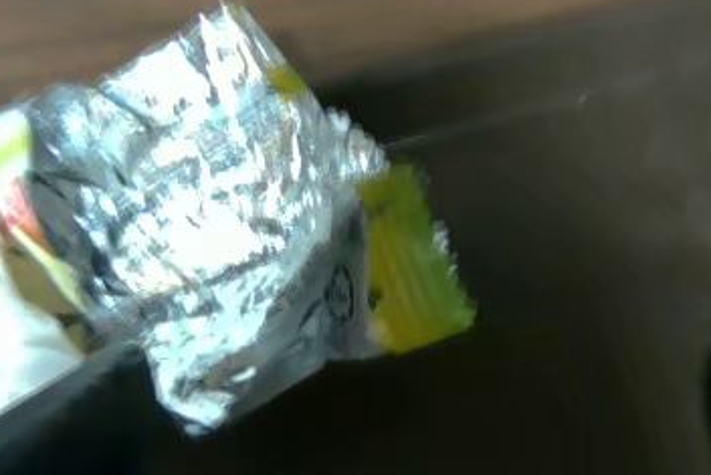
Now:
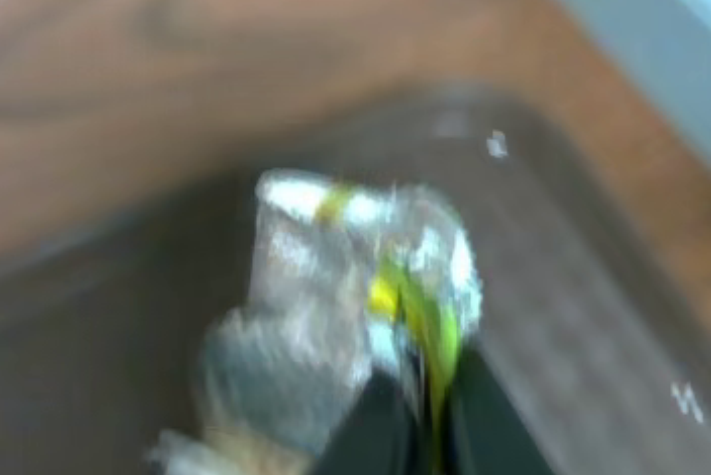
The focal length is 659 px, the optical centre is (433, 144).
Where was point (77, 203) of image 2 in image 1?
hidden
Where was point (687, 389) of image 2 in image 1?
out of view
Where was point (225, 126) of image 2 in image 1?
[410, 13]
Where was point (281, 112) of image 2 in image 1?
[494, 2]
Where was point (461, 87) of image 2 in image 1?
out of view
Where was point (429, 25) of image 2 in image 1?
out of view
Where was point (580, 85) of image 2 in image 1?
out of view
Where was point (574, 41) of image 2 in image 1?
out of view
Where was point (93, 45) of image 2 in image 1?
out of view
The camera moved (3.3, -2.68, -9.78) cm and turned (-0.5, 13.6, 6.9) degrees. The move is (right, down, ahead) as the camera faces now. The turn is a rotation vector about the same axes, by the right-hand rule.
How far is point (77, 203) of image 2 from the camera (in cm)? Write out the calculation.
Same point in image 1: hidden, so can't triangulate
Depth ≈ 24.8 cm
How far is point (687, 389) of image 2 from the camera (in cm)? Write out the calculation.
Same point in image 1: out of view, so can't triangulate
Depth ≈ 24.0 cm
